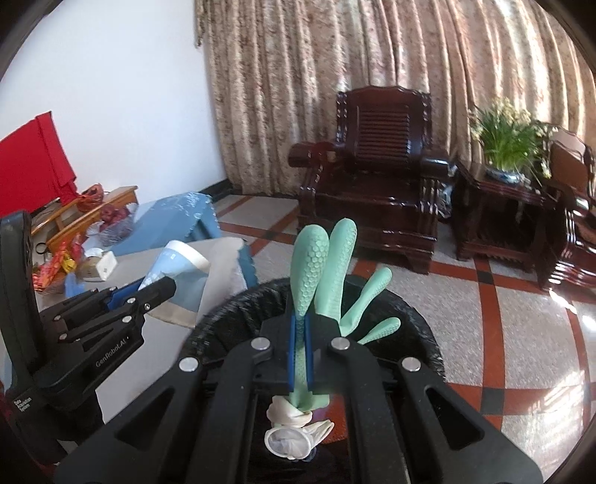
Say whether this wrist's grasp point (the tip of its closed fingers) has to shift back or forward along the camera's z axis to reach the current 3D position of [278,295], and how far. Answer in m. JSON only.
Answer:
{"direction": "forward", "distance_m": 0.228}

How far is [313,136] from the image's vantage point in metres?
1.77

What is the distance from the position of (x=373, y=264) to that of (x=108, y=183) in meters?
2.12

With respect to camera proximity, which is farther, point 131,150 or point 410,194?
point 131,150

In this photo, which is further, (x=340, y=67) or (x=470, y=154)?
(x=340, y=67)

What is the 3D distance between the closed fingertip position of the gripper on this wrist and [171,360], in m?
0.28

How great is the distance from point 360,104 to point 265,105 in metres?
0.93

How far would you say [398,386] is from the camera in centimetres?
6.1

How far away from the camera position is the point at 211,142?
7.554ft

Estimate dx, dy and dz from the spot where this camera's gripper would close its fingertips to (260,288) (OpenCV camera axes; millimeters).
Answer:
(-63, 35, 229)

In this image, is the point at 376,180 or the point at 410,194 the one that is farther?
the point at 376,180

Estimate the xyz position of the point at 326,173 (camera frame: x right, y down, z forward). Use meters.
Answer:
(0.157, -0.408, 1.281)

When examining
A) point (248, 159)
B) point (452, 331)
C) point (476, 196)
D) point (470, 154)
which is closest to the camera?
point (452, 331)

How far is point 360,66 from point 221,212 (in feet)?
5.87

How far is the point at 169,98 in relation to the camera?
5.454ft

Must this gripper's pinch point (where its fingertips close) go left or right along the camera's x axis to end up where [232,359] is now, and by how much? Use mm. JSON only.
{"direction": "left", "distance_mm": 24}

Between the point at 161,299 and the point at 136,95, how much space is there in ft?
7.54

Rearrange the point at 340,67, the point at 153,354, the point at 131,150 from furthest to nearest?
the point at 131,150
the point at 340,67
the point at 153,354

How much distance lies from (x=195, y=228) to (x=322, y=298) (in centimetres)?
107.7

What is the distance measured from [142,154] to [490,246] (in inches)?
108.26

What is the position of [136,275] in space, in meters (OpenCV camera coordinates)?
(-0.415, 0.080, 0.474)

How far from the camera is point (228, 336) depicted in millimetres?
321

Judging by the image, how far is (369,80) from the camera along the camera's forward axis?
1323 millimetres

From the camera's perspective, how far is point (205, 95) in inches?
79.97

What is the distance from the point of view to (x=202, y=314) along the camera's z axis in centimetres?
36.0

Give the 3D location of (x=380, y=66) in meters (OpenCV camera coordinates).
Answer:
(0.588, -1.285, 1.210)

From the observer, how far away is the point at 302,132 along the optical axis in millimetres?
1832
